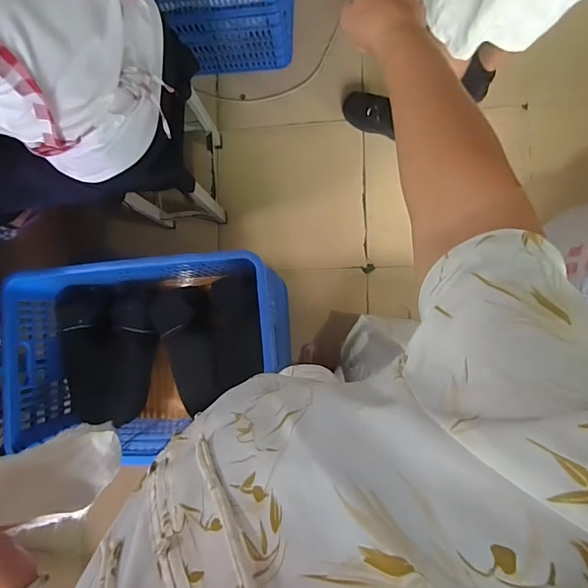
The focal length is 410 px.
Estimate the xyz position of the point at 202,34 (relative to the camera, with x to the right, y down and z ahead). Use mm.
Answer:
(-279, -773, 1200)

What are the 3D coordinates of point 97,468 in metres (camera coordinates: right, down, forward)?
(-0.267, 0.235, 0.535)

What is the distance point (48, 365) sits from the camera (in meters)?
0.97

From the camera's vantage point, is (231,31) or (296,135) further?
(296,135)

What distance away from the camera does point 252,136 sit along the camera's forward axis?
1.44 m

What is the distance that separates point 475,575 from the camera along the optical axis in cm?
17.9

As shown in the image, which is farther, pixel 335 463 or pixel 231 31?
pixel 231 31

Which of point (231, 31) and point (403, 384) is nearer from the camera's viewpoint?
point (403, 384)

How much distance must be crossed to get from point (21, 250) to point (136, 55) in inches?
35.26

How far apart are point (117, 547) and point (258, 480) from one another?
0.13 metres

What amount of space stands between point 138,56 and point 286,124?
31.79 inches

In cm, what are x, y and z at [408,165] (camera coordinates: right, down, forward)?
(10.1, -11.8, 39.1)

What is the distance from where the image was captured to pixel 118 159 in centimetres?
71.0

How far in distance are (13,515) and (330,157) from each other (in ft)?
4.30

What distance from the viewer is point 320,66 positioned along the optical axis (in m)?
1.36

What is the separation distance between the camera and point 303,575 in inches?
8.61

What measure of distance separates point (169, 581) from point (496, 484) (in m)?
0.20

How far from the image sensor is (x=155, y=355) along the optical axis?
106.9 cm

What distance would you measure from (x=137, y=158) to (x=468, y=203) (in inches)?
23.80

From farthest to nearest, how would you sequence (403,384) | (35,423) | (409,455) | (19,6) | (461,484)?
(35,423)
(19,6)
(403,384)
(409,455)
(461,484)

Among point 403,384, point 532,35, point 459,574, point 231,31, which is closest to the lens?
point 459,574

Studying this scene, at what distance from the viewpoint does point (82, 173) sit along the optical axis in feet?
2.32

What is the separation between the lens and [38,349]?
94.1 cm
